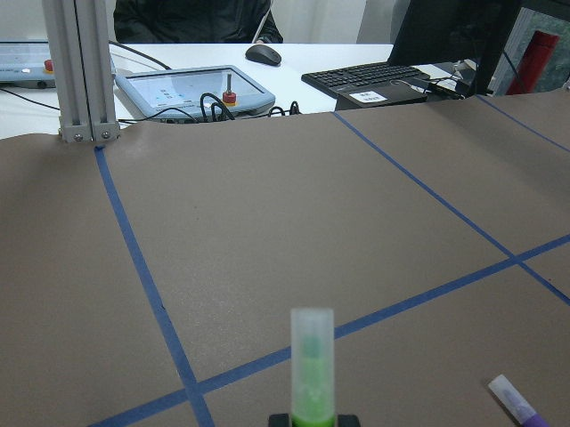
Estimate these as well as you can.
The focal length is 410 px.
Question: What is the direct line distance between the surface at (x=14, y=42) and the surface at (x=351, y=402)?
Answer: 1090 millimetres

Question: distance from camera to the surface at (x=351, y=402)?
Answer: 315 millimetres

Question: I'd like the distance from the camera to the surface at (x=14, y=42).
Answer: 962 millimetres

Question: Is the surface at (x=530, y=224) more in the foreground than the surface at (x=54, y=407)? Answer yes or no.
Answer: No

